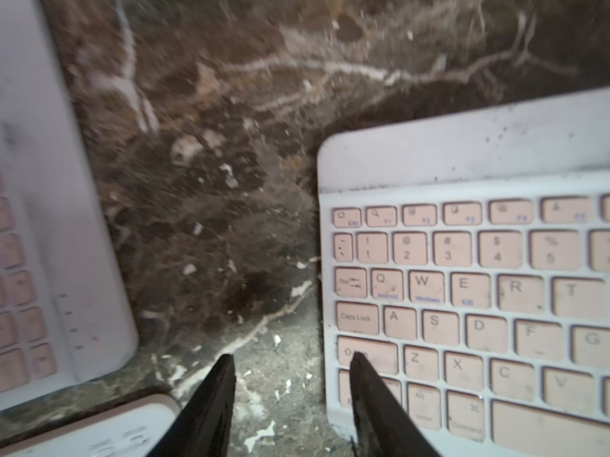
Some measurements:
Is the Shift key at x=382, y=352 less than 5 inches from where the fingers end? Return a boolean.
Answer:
true
